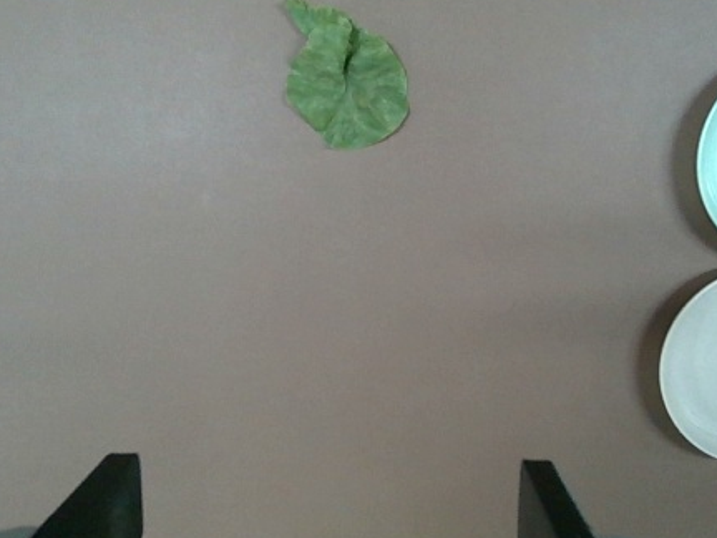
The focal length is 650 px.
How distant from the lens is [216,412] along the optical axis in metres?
0.653

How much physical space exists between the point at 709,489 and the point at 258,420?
1.522 ft

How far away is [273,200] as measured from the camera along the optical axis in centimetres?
61.3

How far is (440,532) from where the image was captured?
0.668 m

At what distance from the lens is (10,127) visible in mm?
608

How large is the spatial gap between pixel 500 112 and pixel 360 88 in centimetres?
13.1

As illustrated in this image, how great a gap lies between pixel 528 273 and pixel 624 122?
167 mm

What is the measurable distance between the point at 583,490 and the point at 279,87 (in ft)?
1.643

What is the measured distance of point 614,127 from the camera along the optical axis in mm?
591

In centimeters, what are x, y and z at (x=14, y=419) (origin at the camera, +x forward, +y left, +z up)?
(66.1, 34.9, -15.2)

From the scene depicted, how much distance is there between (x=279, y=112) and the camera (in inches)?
23.55

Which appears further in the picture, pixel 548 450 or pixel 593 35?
pixel 548 450

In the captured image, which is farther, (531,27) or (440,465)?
(440,465)

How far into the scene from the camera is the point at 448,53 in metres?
0.584

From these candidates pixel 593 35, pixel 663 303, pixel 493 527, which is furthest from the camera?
pixel 493 527

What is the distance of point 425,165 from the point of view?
60.3 cm

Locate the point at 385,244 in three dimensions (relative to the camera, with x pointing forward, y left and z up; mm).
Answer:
(617, -27, 23)

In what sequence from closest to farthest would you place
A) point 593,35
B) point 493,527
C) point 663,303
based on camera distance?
point 593,35 < point 663,303 < point 493,527

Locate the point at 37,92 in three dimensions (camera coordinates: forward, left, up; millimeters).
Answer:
(602, 301, 166)

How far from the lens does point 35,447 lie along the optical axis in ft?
2.185

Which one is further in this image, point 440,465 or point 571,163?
point 440,465

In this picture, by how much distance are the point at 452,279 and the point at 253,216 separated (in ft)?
0.658
